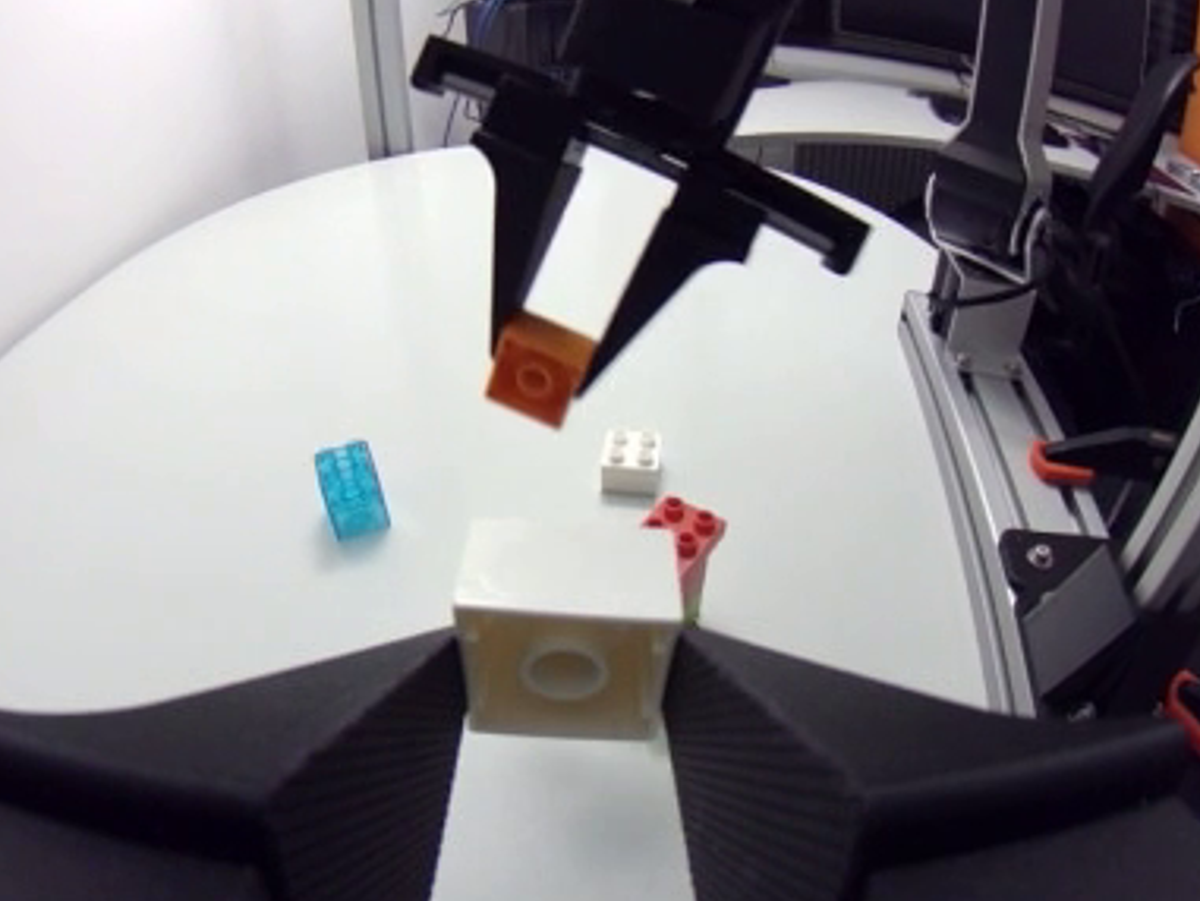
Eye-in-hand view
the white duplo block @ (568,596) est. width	32 mm
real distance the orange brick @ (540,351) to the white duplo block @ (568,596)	152 mm
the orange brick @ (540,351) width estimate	31 mm
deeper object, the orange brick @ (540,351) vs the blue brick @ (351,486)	the blue brick
